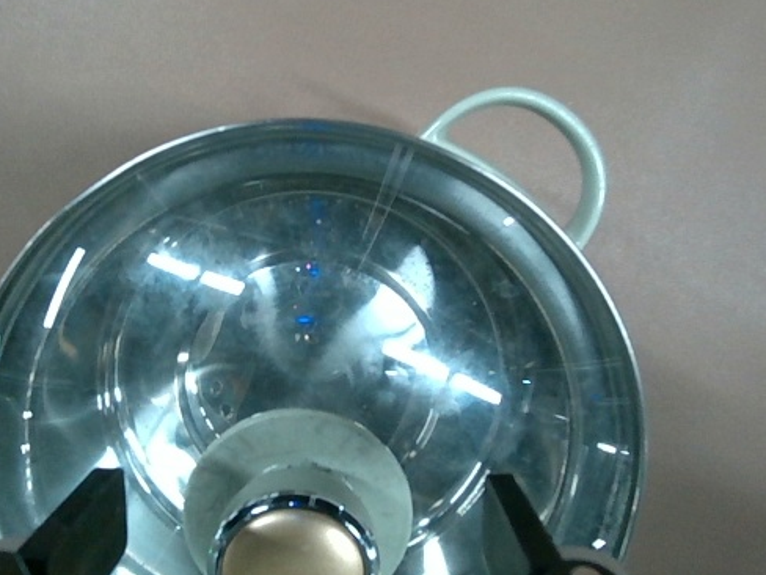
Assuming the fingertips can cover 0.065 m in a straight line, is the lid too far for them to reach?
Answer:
yes
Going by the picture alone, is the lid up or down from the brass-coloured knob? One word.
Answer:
up
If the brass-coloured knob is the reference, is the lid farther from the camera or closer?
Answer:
farther
